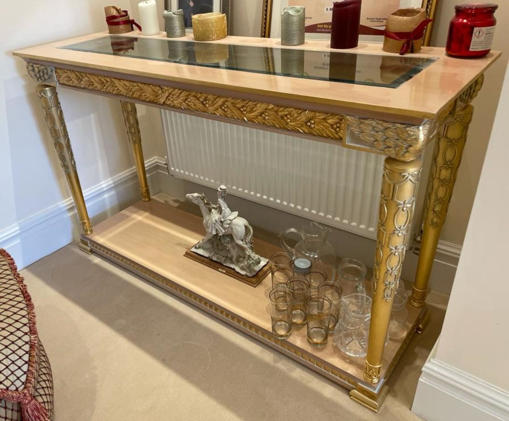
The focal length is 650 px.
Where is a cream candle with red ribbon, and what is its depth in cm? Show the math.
Pixel: (405, 30)
Edge pixels: (390, 52), (421, 8)
Size in the image = √((421 - 390)² + (52 - 8)²) = 54 px
Actual size ≈ 11.9 cm
Depth = focal length × actual size / size in the image = 650 × 11.9 / 54 = 143.2 cm
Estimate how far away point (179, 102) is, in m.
1.504
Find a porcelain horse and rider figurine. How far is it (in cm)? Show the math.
Pixel: (226, 236)
Edge pixels: (199, 193), (252, 275)
Size in the image = √((252 - 199)² + (275 - 193)²) = 98 px
Actual size ≈ 27.9 cm
Depth = focal length × actual size / size in the image = 650 × 27.9 / 98 = 185.1 cm
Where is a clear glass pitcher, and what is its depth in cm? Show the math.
Pixel: (354, 325)
Edge pixels: (350, 356), (356, 294)
Size in the image = √((356 - 350)² + (356 - 294)²) = 62 px
Actual size ≈ 15.6 cm
Depth = focal length × actual size / size in the image = 650 × 15.6 / 62 = 163.5 cm
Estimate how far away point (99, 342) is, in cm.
178.1
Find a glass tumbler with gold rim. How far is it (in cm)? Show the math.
Pixel: (318, 319)
Edge pixels: (317, 346), (318, 296)
Size in the image = √((318 - 317)² + (346 - 296)²) = 50 px
Actual size ≈ 12.7 cm
Depth = focal length × actual size / size in the image = 650 × 12.7 / 50 = 165.1 cm
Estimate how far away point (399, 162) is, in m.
1.270
